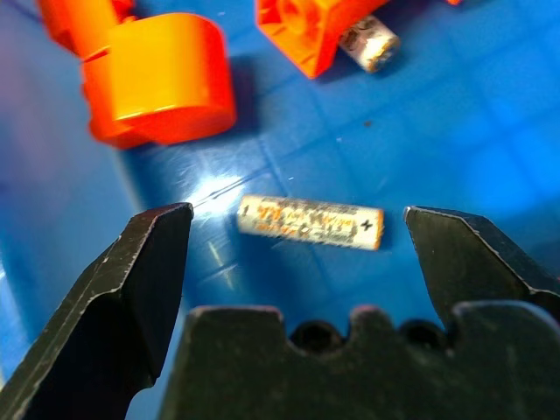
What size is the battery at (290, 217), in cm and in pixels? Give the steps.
Real size ≈ 4.4 cm
Edge pixels: (238, 211), (382, 230)
Size in the image = √((382 − 238)² + (230 − 211)²) = 145 px
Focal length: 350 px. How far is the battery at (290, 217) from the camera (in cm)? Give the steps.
Depth = focal length × real size / size in the image = 350 × 4.4 / 145 = 10.6 cm
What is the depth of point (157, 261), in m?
0.075
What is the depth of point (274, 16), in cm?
11.3
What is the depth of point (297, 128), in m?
0.118
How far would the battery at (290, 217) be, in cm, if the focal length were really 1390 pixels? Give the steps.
Depth = focal length × real size / size in the image = 1390 × 4.4 / 145 = 42.2 cm
